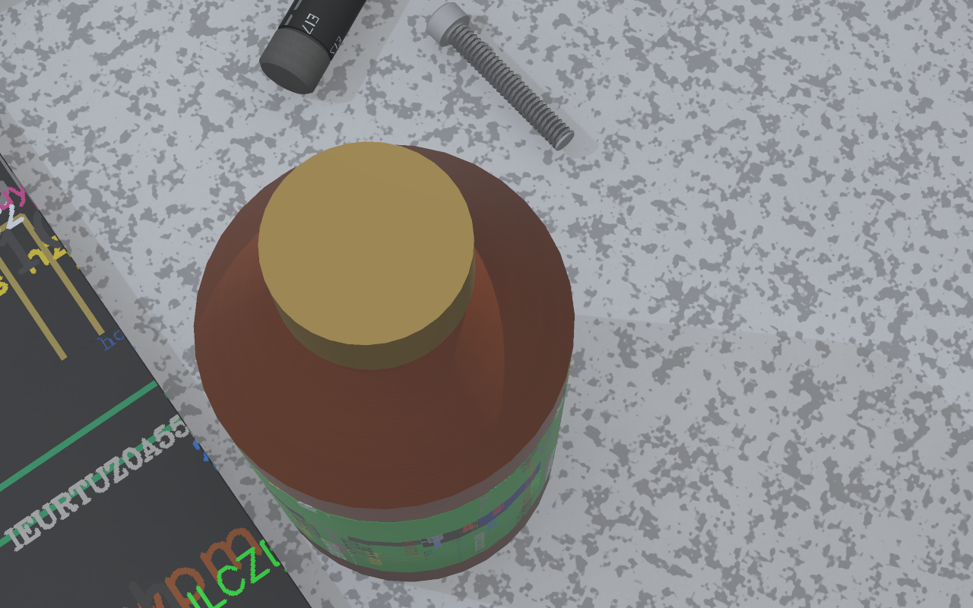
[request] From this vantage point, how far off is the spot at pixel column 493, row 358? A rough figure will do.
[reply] 240mm, roughly.
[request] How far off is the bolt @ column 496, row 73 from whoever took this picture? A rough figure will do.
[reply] It's roughly 358mm from the lens.
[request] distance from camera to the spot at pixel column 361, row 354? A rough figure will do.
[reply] 221mm from the camera.
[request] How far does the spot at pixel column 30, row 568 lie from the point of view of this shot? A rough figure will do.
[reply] It's 320mm away.
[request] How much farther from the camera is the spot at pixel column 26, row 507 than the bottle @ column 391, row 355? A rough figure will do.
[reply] Roughly 101mm.
